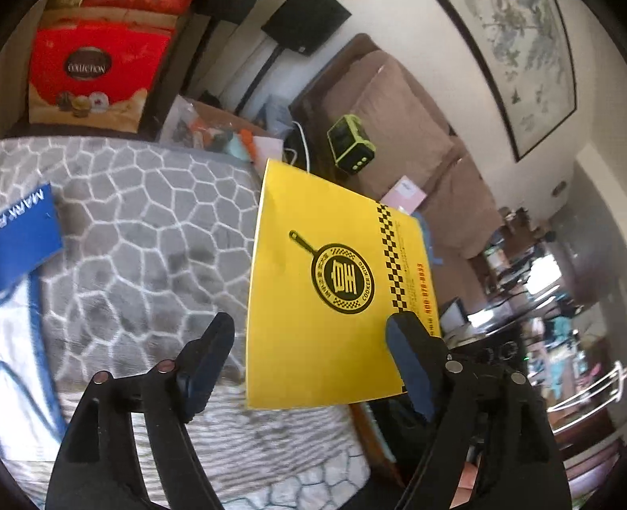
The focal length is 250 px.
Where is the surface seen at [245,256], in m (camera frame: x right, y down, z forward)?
(-0.063, 0.001, 0.223)

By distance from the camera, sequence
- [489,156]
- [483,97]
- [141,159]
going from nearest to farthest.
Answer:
[141,159] → [483,97] → [489,156]

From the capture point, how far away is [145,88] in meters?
0.32

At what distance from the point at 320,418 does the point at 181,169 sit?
273 mm

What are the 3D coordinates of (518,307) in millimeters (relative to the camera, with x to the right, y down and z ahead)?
(4199, 1084, 3670)

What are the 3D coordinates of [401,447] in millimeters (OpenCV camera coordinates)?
(120, 261, 244)

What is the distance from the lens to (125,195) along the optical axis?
165 mm

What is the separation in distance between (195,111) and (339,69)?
1.870 ft

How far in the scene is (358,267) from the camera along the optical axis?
0.404ft

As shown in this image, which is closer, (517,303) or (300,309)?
(300,309)

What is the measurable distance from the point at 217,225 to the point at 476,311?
1865mm

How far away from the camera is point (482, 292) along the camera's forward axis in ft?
5.50

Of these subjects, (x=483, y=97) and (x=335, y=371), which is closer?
(x=335, y=371)

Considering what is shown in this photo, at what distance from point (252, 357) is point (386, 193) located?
861 mm

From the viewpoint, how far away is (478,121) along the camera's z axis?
1.07 m

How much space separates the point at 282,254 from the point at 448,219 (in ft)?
4.63

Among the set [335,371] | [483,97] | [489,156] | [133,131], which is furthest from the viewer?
[489,156]

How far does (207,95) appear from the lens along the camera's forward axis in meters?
0.69

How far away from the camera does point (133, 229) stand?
160 millimetres

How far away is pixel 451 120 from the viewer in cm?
106.0

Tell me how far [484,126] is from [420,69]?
0.66m

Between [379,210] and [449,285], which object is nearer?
[379,210]

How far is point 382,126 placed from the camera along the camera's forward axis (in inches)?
28.09
